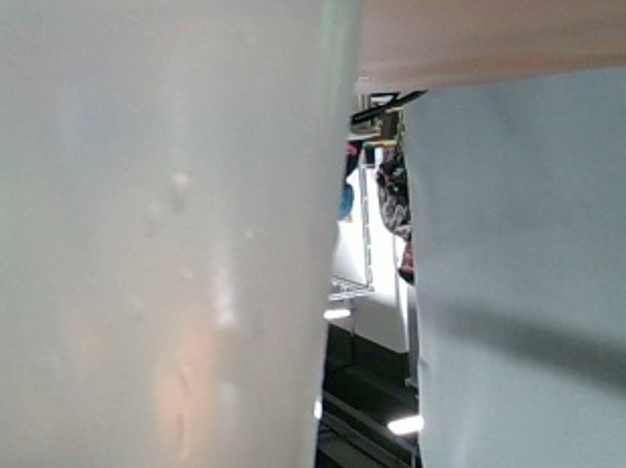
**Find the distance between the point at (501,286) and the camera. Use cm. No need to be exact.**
198 centimeters

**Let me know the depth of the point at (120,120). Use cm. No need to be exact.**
8 centimeters

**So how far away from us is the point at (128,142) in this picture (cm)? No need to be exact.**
8 centimeters

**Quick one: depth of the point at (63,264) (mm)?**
80 millimeters

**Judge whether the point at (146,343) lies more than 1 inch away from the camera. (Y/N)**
Y

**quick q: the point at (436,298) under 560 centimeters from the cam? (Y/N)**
Y

